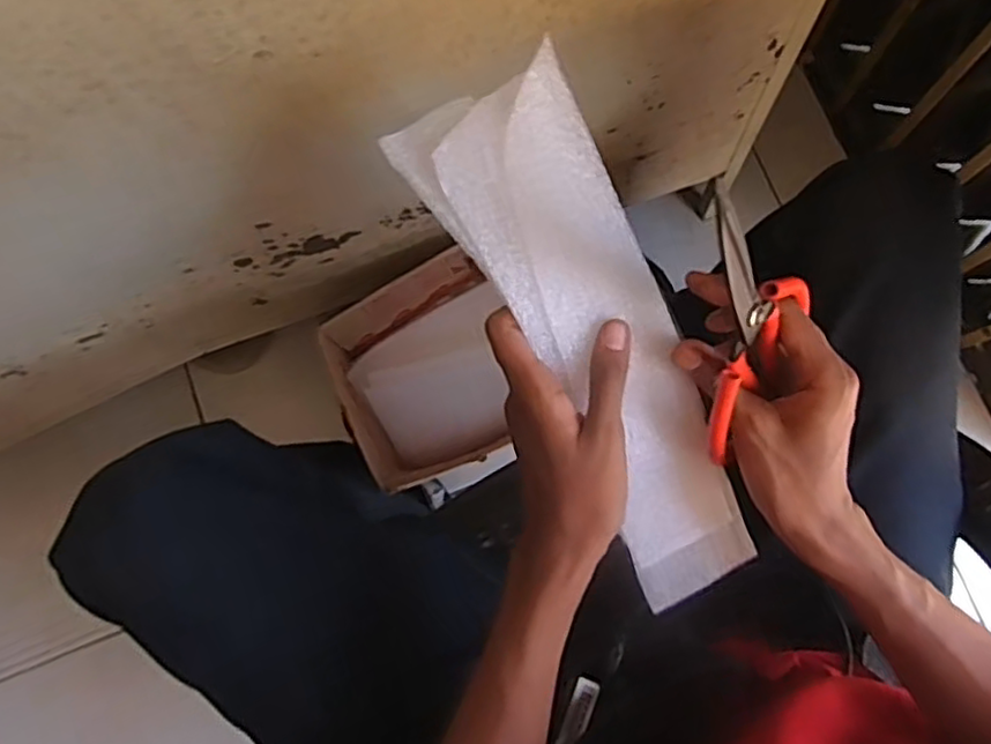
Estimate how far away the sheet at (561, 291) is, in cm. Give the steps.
Endpoints: (467, 96), (741, 565)
True span ≈ 29.0 cm
Span in the image = √((741 - 467)² + (565 - 96)²) = 543 px
Focal length ≈ 740 px
Distance = focal length × true span / span in the image = 740 × 29.0 / 543 = 39.5 cm
